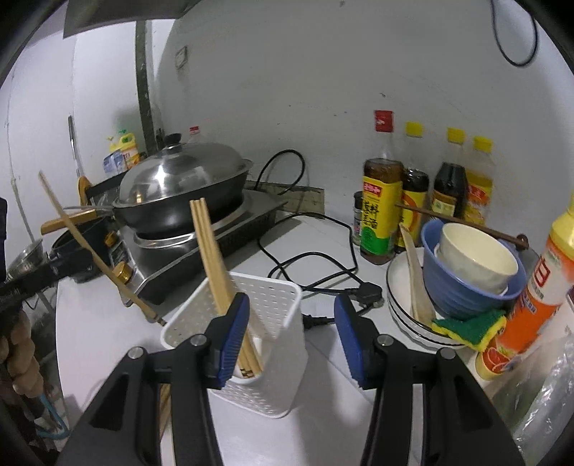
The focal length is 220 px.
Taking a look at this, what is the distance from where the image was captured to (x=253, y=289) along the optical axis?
0.212 metres

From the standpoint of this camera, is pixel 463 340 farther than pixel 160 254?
No

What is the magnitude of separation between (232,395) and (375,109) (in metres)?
0.500

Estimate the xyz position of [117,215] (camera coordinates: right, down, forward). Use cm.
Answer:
(-33.3, -4.7, 32.5)

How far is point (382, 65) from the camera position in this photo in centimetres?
29.5

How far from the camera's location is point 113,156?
28.46 inches

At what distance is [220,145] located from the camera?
0.408 meters

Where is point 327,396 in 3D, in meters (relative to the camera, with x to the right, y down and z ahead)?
(0.040, 0.172, 0.193)

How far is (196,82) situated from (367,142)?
67.5cm

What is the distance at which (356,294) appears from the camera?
28.9 cm

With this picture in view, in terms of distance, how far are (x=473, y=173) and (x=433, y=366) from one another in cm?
35.7

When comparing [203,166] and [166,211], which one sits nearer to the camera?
[166,211]

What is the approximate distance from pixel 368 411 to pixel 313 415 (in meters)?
0.058

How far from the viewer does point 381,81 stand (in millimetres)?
319

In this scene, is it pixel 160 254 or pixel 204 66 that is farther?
pixel 204 66

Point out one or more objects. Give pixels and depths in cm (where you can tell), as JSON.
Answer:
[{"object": "lidded wok", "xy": [183, 186], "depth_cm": 32.9}, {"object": "orange bottle", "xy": [538, 297]}, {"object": "induction cooker", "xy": [182, 264], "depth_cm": 32.7}, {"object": "sponge", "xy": [470, 326], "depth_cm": 15.8}, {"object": "holder", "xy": [272, 297], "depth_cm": 20.9}, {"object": "black power cord", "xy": [367, 293]}]

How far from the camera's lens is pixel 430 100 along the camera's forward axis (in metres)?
0.280

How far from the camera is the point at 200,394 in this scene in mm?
50
